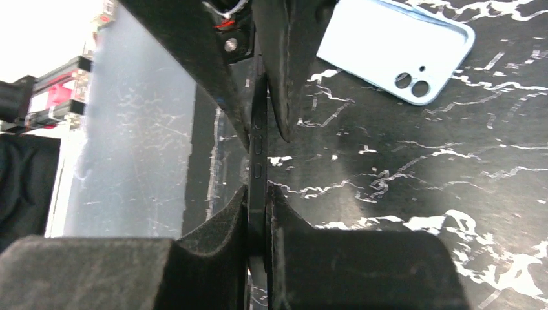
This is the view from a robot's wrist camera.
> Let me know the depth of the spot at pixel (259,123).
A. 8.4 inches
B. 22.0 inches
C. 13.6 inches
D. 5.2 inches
D. 5.2 inches
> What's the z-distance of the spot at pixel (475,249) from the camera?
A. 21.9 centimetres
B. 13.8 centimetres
A. 21.9 centimetres
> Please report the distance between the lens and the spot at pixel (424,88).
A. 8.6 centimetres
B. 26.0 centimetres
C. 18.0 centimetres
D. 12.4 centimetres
B. 26.0 centimetres
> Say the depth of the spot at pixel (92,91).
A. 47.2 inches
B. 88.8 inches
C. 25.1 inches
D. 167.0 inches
C. 25.1 inches
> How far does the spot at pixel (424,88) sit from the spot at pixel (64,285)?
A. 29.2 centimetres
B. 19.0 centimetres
A. 29.2 centimetres
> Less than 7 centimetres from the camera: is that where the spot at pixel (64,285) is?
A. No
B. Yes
B. Yes
